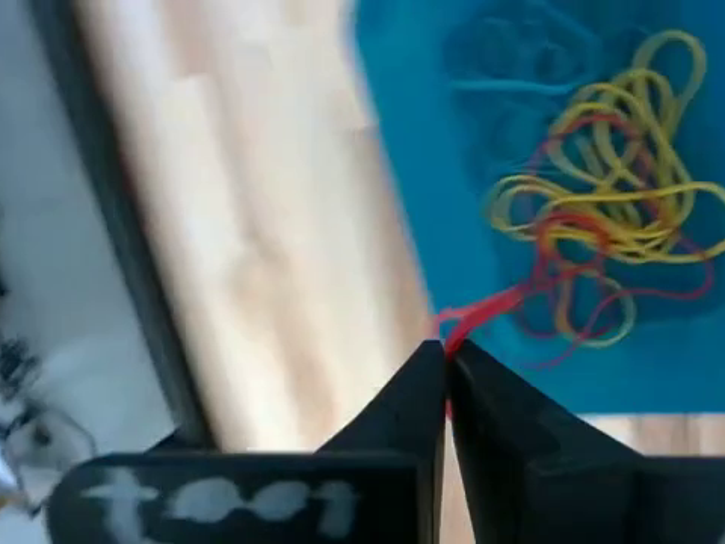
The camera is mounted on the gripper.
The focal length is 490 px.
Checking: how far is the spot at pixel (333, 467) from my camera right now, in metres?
0.036 m, roughly.
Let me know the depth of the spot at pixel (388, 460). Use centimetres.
Its depth is about 3.6 cm.
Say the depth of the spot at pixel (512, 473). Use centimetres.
6.4 cm or so.
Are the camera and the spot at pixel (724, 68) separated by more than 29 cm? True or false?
false
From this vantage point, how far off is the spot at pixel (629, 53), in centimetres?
It's roughly 19.2 cm from the lens.
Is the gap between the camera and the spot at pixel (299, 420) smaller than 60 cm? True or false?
true
